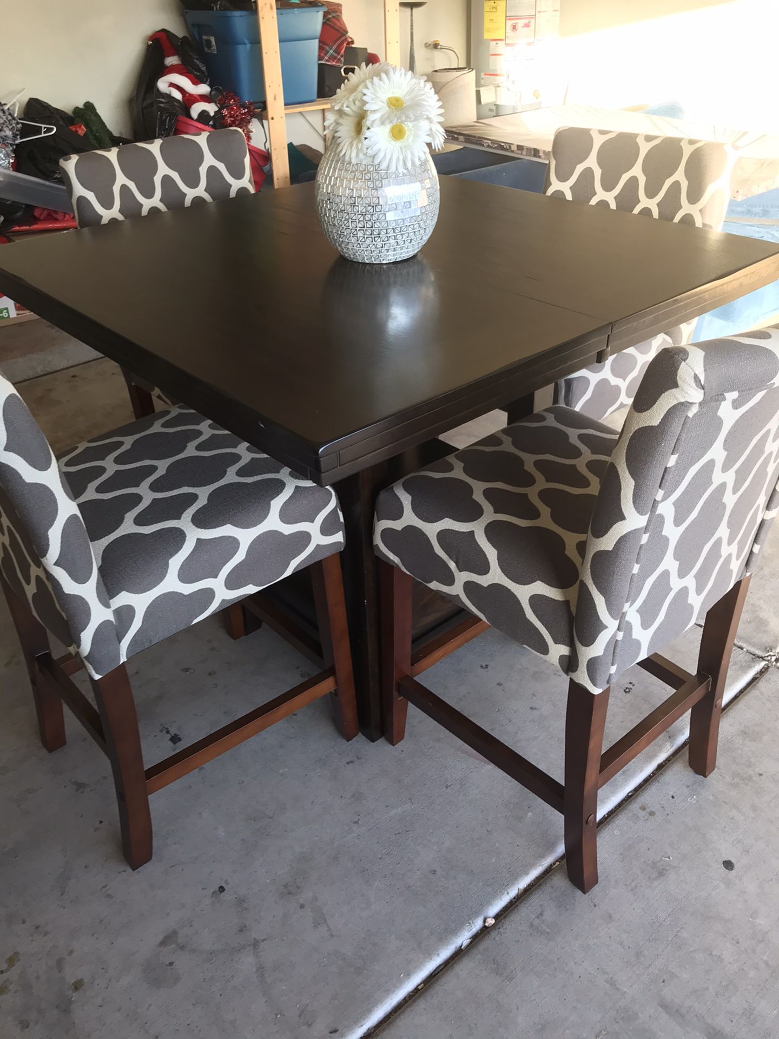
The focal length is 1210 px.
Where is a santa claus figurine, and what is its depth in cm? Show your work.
Location: (183, 82)
Edges: (153, 33), (209, 122)
Span in pixels = √((209 - 153)² + (122 - 33)²) = 105 px
Physical span ≈ 34.4 cm
Distance = focal length · physical span / span in pixels = 1210 · 34.4 / 105 = 396.4 cm
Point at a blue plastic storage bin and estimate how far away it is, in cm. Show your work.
Location: (245, 51)
Edges: (193, 39), (318, 61)
Span in pixels = √((318 - 193)² + (61 - 39)²) = 127 px
Physical span ≈ 42.0 cm
Distance = focal length · physical span / span in pixels = 1210 · 42.0 / 127 = 400.2 cm
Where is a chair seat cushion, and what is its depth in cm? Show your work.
Location: (192, 519)
Edges: (80, 509), (342, 532)
Span in pixels = √((342 - 80)² + (532 - 509)²) = 263 px
Physical span ≈ 47.4 cm
Distance = focal length · physical span / span in pixels = 1210 · 47.4 / 263 = 218.1 cm
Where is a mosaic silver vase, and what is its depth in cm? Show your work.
Location: (376, 208)
Edges: (317, 198), (437, 218)
Span in pixels = √((437 - 317)² + (218 - 198)²) = 122 px
Physical span ≈ 23.3 cm
Distance = focal length · physical span / span in pixels = 1210 · 23.3 / 122 = 231.1 cm
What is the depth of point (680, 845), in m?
2.29
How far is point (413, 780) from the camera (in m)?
2.40
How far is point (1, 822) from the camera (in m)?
2.36
